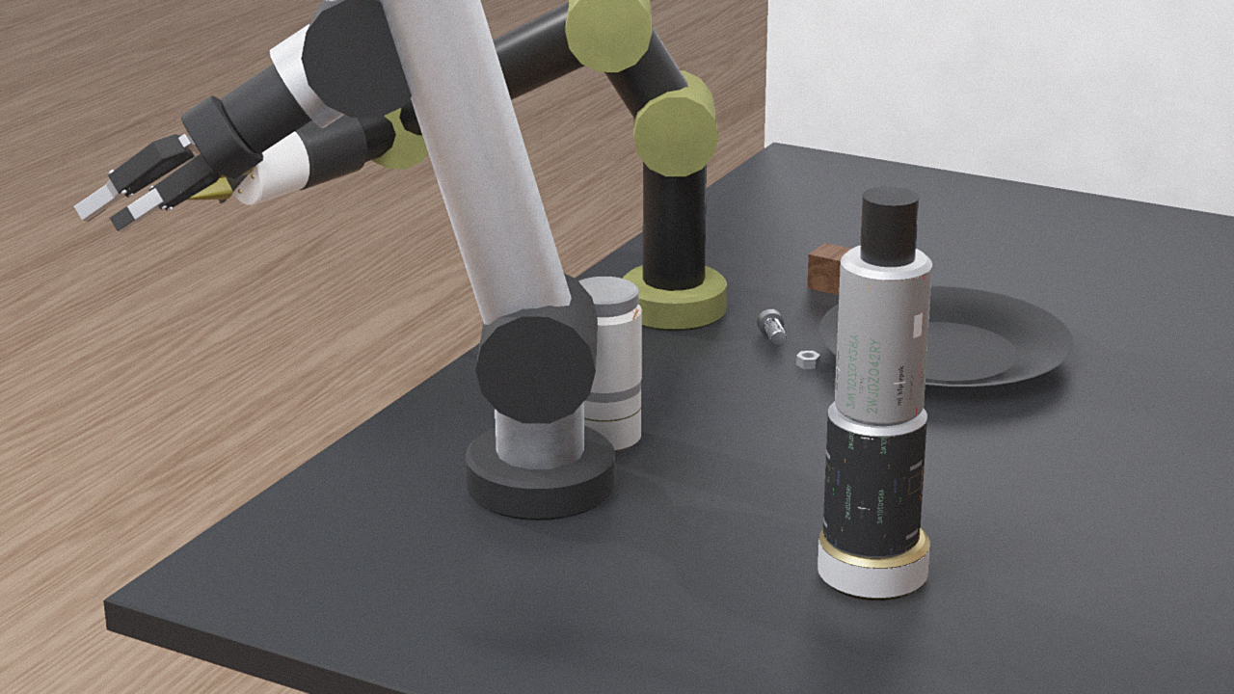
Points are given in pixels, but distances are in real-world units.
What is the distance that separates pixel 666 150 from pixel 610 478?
0.40 metres

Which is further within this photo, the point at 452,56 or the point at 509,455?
the point at 509,455

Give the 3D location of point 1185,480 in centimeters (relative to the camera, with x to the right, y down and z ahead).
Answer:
(48.0, 11.3, 181.6)

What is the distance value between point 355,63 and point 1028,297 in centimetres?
83.5

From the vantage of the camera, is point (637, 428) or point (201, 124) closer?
point (201, 124)

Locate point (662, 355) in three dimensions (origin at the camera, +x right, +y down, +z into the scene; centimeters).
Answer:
(4.4, 0.8, 205.5)

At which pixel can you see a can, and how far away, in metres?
(873, 486), 1.594 metres

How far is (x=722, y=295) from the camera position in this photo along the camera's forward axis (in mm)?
2121

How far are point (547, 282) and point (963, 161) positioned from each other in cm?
96.0

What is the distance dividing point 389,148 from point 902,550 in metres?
0.84

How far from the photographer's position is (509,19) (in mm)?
5862

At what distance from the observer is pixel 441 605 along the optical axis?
1.63 meters

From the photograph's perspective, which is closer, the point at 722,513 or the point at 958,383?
the point at 722,513

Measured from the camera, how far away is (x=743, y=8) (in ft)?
19.57

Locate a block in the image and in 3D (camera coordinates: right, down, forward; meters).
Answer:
(825, 268), at (0.212, -0.080, 2.188)

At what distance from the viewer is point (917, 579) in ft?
5.38

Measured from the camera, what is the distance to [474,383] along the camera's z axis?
78.65 inches

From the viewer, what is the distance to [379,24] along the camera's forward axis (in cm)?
163.5

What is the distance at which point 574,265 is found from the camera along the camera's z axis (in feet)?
13.80
